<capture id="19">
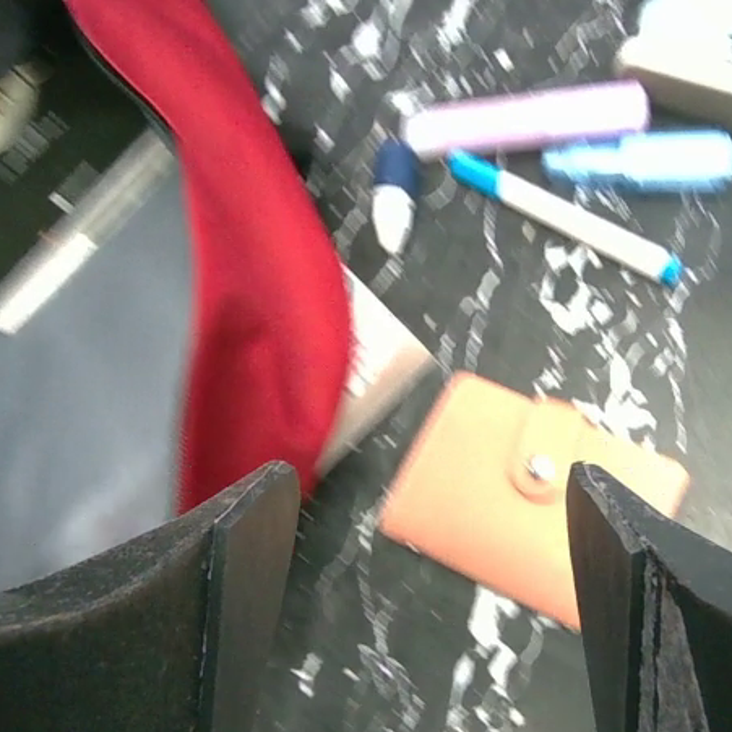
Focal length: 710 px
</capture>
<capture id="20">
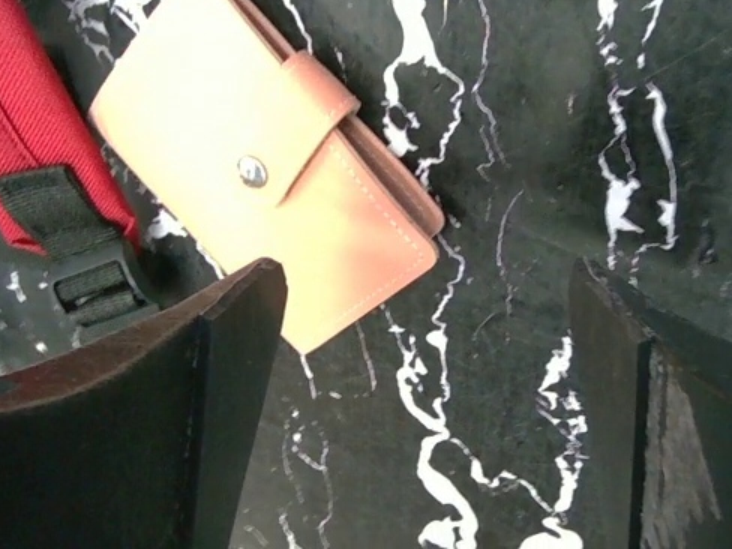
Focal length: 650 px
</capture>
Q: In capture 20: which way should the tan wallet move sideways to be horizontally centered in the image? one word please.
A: right
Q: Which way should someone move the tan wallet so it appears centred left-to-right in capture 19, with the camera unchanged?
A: left
